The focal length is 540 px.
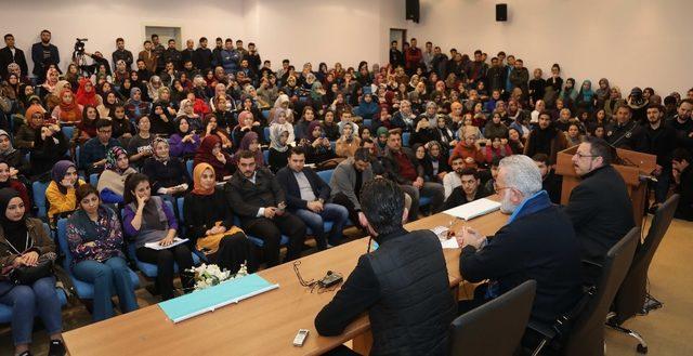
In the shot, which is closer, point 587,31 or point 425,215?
point 425,215

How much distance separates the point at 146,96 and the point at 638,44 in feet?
34.8

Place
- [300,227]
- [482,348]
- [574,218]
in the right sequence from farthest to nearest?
[300,227]
[574,218]
[482,348]

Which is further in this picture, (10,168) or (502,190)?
(10,168)

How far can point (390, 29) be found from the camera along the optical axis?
54.4 ft

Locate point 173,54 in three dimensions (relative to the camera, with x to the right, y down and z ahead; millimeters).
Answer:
(-3843, -2747, 12000)

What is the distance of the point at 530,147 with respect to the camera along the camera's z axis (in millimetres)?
7684

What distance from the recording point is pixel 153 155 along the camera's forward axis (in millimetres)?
5766

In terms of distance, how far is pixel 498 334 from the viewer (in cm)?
221

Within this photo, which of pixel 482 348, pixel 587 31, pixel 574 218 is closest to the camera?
pixel 482 348

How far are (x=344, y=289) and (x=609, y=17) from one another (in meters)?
12.6

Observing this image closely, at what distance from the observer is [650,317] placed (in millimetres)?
4309

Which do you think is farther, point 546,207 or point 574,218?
point 574,218

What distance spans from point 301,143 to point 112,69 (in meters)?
6.57

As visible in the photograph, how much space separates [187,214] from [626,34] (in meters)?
11.4

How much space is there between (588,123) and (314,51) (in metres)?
7.43

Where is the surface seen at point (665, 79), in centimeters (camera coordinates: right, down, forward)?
(696, -215, 1177)

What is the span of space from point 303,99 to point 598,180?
8395 millimetres

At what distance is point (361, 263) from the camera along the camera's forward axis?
215 cm

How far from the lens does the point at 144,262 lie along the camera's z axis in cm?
432

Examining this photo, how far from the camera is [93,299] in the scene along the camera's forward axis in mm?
3844

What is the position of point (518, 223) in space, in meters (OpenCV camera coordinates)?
(0.86, 0.23, 2.72)

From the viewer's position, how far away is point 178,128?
25.0 ft
